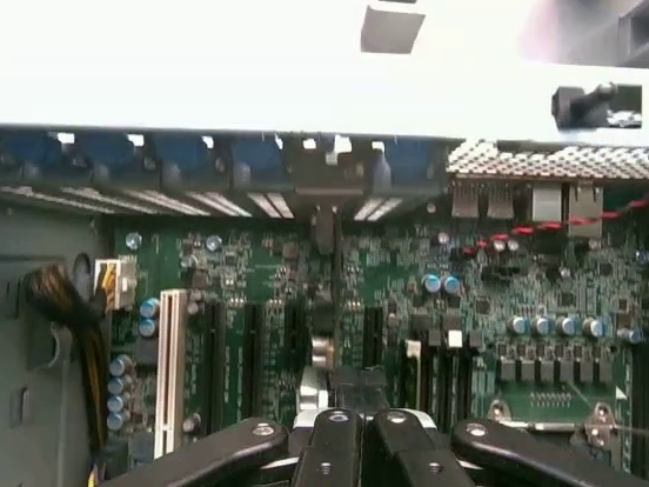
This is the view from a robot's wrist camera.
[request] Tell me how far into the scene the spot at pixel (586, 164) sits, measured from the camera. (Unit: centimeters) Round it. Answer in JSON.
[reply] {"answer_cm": 18}
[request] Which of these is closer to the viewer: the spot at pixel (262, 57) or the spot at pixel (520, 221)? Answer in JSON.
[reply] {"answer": "spot at pixel (262, 57)"}
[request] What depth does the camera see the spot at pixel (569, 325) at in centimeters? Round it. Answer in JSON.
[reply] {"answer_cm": 23}
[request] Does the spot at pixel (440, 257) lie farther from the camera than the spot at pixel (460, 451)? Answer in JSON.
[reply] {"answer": true}
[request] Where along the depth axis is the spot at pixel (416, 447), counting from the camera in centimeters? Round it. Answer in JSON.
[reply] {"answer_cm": 10}
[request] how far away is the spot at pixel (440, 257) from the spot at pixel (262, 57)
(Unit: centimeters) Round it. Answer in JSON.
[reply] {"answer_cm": 17}
